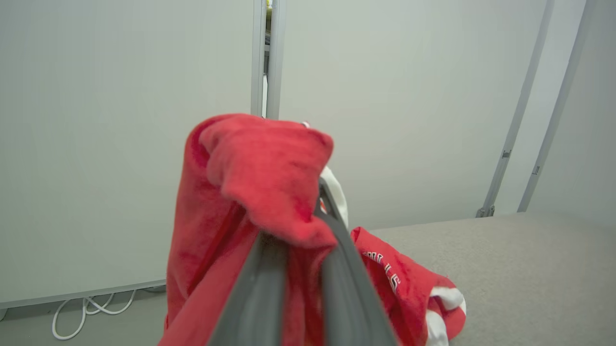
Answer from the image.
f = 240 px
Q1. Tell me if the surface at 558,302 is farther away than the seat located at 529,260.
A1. No

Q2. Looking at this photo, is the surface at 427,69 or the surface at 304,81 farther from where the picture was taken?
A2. The surface at 427,69

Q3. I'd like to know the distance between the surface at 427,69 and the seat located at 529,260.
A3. Approximately 62.8 cm

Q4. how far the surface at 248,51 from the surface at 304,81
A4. Approximately 16.6 cm

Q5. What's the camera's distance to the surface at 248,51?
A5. Approximately 58.1 cm

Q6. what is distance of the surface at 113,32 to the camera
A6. Approximately 47.3 cm

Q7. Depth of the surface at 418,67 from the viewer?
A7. Approximately 77.2 cm

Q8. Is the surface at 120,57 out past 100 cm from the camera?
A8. No

